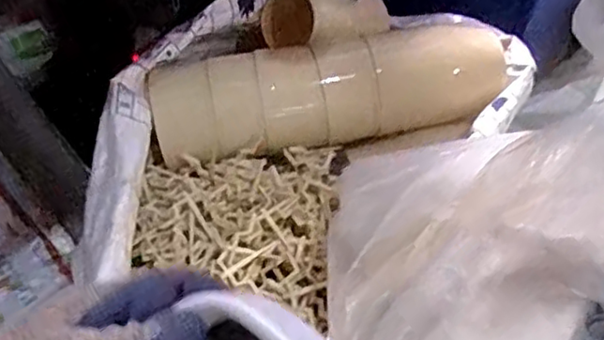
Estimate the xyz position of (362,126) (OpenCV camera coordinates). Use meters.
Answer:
(0.082, -0.059, 0.879)

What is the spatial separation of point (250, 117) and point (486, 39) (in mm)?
351

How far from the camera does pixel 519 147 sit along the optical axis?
2.049ft

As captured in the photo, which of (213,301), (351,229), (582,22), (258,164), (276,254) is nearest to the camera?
(213,301)

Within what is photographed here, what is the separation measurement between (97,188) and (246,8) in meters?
0.391

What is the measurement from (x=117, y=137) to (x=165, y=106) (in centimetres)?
11.1

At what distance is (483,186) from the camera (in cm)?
62.3

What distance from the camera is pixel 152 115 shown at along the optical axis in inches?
32.49

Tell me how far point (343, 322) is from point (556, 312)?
21.3 cm

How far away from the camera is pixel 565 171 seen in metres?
0.606

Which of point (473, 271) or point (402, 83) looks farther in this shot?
point (402, 83)

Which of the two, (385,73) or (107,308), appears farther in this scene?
(385,73)

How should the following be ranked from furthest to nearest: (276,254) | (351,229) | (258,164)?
(258,164), (276,254), (351,229)

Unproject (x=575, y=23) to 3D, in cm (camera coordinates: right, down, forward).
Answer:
(54.7, -29.2, 130.1)

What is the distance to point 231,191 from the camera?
784 mm

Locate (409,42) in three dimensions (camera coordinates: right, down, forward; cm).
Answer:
(14.7, -17.4, 89.1)

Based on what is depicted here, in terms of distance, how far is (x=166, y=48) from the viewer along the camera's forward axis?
854 millimetres

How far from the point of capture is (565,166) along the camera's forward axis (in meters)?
0.604

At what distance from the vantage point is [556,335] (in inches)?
24.43

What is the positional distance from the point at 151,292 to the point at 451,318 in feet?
1.170

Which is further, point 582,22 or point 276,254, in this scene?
point 582,22

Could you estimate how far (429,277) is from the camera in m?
0.574

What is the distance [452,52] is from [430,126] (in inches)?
4.24
